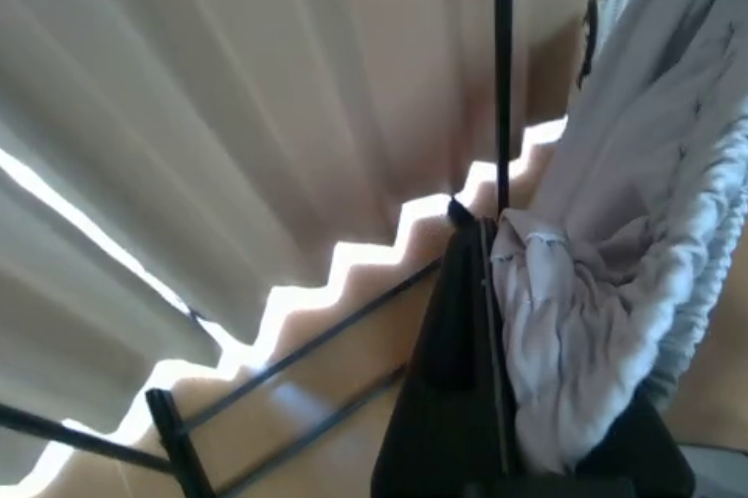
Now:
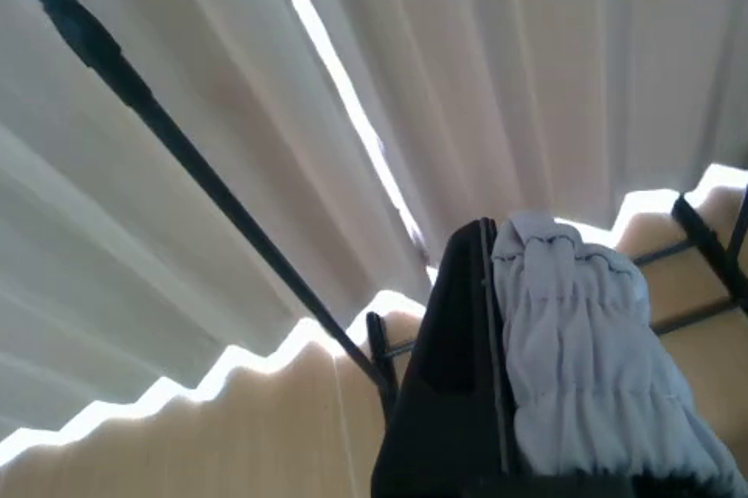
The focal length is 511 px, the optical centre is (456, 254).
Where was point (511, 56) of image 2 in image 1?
[230, 100]
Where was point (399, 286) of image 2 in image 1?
[177, 353]
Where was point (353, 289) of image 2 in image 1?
[117, 373]
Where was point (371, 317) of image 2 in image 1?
[153, 395]
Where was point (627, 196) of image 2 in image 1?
[403, 207]
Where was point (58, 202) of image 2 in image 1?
out of view
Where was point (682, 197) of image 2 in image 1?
[453, 199]
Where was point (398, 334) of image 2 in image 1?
[188, 405]
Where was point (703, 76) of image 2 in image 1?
[441, 89]
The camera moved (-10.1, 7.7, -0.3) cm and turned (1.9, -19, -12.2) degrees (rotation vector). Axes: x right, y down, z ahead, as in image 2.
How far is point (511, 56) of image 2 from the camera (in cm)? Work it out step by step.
Match in image 1: (230, 100)
Lens distortion: small
With the camera's turn undone = (230, 100) rotated by (-1.9, 19, 12.2) degrees = (444, 105)
Shift in x = 444 - 511 = -67 px
Pixels from centre = 444 - 456 = -12 px
Depth = (focal length · move right - pixels from centre · move ahead) / shift = (511 · (-10.1) - (-12) · (-0.3)) / (-67) = (-5161.1 - 3.6) / (-67) = -5164.7 / (-67) = 77.1 cm
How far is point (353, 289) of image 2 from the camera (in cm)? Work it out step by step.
Match in image 1: (117, 373)
Lens distortion: small
With the camera's turn undone = (117, 373) rotated by (-1.9, 19, 12.2) degrees = (305, 325)
Shift in x = 305 - 353 = -48 px
Pixels from centre = 305 - 456 = -151 px
Depth = (focal length · move right - pixels from centre · move ahead) / shift = (511 · (-10.1) - (-151) · (-0.3)) / (-48) = (-5161.1 - 45.3) / (-48) = -5206.4 / (-48) = 108.5 cm
